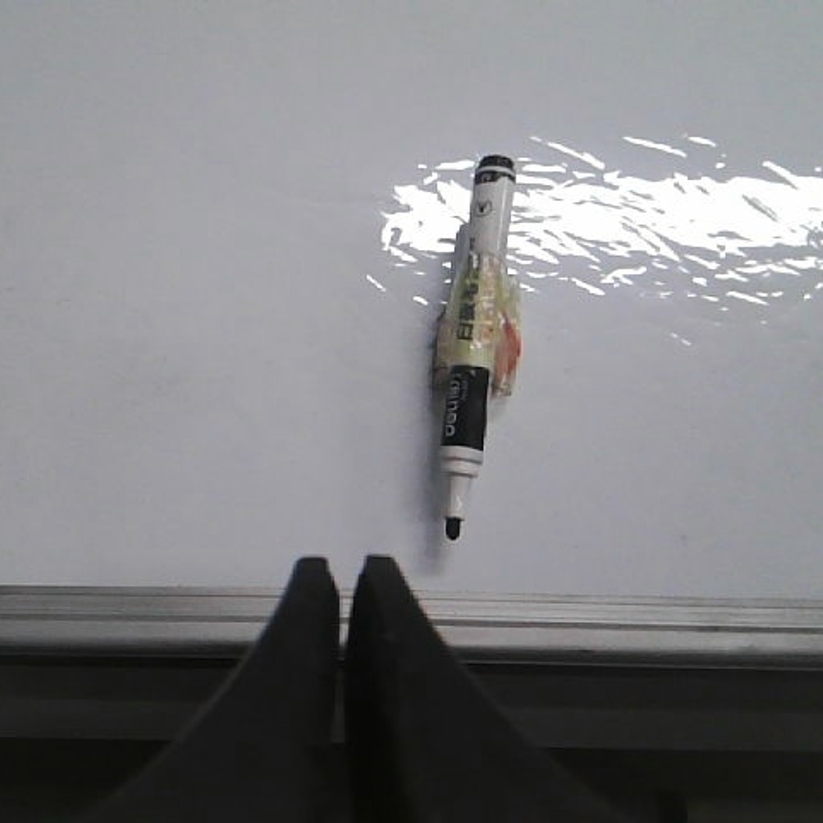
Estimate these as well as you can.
How far should the end effector advance along its axis to be level with the black-and-white marker at column 468, row 328?
1. 0.632 m 2. 0.171 m 3. 0.329 m 4. 0.089 m
2. 0.171 m
Give the horizontal offset in the image from the fingertips to the black-and-white marker at column 468, row 328.
1. 0.044 m right 2. 0.044 m left
1. 0.044 m right
